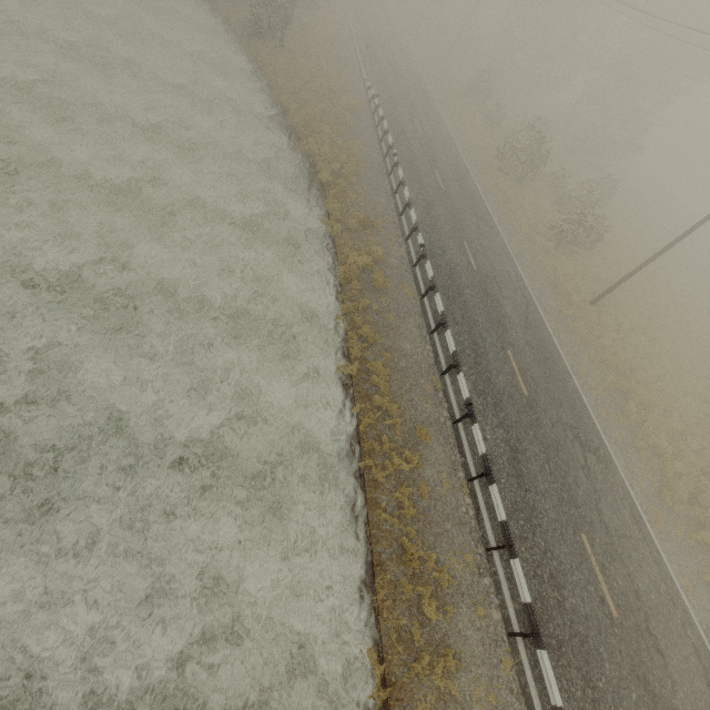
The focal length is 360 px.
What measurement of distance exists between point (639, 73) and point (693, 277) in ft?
72.3

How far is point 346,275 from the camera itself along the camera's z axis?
15.1m

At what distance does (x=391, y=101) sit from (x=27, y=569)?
111ft

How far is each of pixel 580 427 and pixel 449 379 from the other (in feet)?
20.3

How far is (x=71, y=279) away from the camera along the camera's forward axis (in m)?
11.4

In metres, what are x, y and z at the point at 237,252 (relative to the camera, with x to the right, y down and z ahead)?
(-4.80, -4.20, 14.55)

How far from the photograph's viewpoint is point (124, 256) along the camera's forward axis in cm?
1257

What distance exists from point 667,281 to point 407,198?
23.3 metres

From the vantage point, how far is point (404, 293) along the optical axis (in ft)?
52.3

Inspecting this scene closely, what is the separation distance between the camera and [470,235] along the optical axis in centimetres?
2056

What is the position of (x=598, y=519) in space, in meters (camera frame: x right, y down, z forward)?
(8.48, 5.74, 12.36)

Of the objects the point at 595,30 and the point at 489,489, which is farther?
the point at 595,30

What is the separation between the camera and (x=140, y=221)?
1369cm

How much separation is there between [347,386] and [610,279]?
22.1m

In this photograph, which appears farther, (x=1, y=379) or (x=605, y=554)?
(x=605, y=554)

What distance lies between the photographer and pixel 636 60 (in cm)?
3216

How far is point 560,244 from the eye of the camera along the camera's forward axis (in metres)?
23.6

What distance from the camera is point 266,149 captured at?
19.3 metres

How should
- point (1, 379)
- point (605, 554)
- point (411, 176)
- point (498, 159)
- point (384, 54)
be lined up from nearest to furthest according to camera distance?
point (1, 379) < point (605, 554) < point (411, 176) < point (498, 159) < point (384, 54)

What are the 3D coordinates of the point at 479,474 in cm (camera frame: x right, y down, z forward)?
(392, 375, 1116)

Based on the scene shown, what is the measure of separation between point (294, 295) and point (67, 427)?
8.29 meters

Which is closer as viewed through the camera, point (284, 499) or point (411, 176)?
point (284, 499)

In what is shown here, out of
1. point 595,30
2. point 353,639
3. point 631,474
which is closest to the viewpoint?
point 353,639
